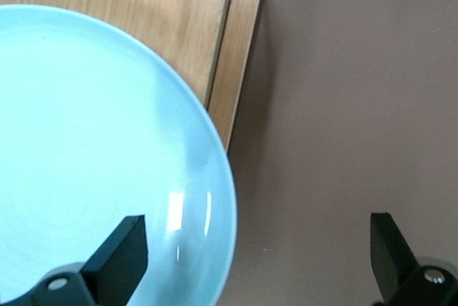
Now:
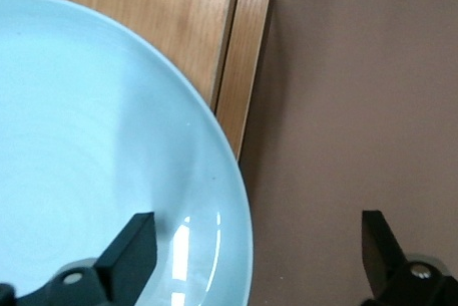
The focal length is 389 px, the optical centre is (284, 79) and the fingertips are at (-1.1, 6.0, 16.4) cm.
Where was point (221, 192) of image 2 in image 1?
[211, 174]
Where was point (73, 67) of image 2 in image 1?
[89, 68]
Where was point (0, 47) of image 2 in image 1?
[28, 50]
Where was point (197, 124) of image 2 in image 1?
[193, 119]
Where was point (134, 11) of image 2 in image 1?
[141, 22]
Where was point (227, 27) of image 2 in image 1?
[220, 36]
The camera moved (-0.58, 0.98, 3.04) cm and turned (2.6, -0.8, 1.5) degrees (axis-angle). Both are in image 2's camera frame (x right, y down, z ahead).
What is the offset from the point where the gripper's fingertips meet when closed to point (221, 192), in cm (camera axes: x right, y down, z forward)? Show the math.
Same point in image 1: (211, 174)
Lens distortion: small
Corrected for the turn = (211, 174) rotated by (-2.6, 0.8, -1.5) degrees = (219, 195)
Parallax in y = 195 - 192 = 3 px, too small to triangulate
Estimated depth ≈ 14.8 cm
Right of the camera = (x - centre x) × depth / focal length = (221 - 284) × 14.8 / 389 = -2.4 cm
Down from the camera = (y - centre y) × depth / focal length = (192 - 79) × 14.8 / 389 = 4.3 cm
From the fingertips = (right, down, depth) - fingertips = (-2.4, 4.3, 14.8) - (-1.1, 6.0, 16.4) = (-1.3, -1.7, -1.6) cm
Would the fingertips close on that exact spot? no
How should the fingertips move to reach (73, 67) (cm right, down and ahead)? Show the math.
Same point in image 1: (89, 68)
Lens distortion: small
Corrected for the turn = (89, 68) rotated by (-2.6, 0.8, -1.5) degrees = (96, 91)
Parallax in y = 91 - 67 = 24 px
Pixels from centre = 91 - 79 = 12 px
Depth = (focal length × move down - pixels from centre × move ahead) / parallax = (389 × 0.98 - 12 × 3.04) / 24 = (381.22 - 36.48) / 24 = 344.74 / 24 = 14.4 cm
Right of the camera = (x - centre x) × depth / focal length = (73 - 284) × 14.4 / 389 = -7.8 cm
Down from the camera = (y - centre y) × depth / focal length = (67 - 79) × 14.4 / 389 = -0.4 cm
From the fingertips = (right, down, depth) - fingertips = (-7.8, -0.4, 14.4) - (-1.1, 6.0, 16.4) = (-6.7, -6.4, -2.0) cm
Would the fingertips close on that exact spot? no
